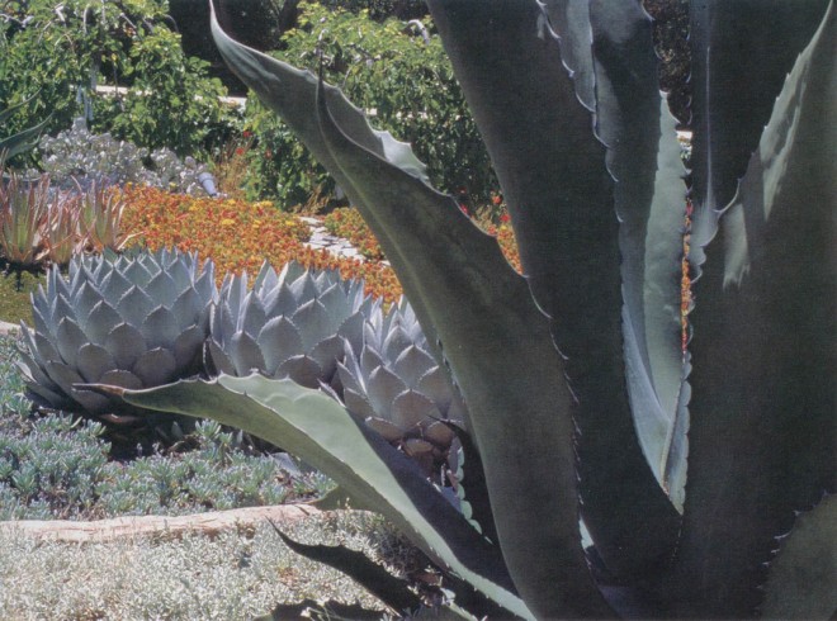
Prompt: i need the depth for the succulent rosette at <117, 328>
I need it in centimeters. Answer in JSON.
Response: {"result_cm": 393.5}

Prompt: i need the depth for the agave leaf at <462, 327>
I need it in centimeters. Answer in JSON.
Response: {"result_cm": 223.3}

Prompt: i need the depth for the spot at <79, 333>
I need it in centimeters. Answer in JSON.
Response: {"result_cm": 395.3}

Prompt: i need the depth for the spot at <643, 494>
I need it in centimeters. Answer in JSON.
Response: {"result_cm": 240.1}

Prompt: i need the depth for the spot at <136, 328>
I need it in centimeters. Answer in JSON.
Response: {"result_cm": 396.2}

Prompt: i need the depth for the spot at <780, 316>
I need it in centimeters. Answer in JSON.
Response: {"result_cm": 222.1}

